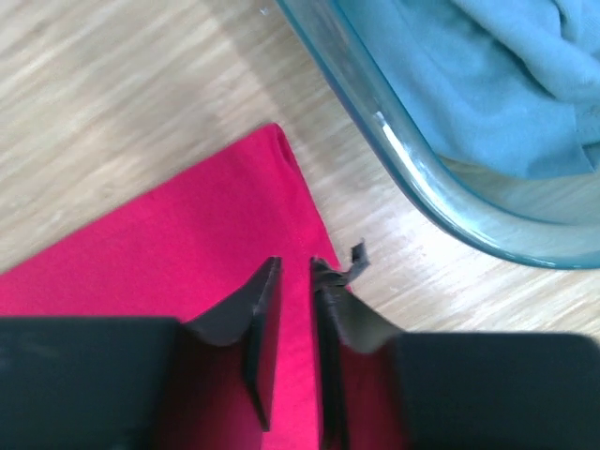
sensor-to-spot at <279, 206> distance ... 20 centimetres
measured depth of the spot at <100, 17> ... 18 centimetres
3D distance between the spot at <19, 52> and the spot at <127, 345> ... 22 centimetres
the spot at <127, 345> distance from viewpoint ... 3 centimetres
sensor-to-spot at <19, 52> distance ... 19 centimetres
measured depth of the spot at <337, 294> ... 10 centimetres
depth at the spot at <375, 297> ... 21 centimetres
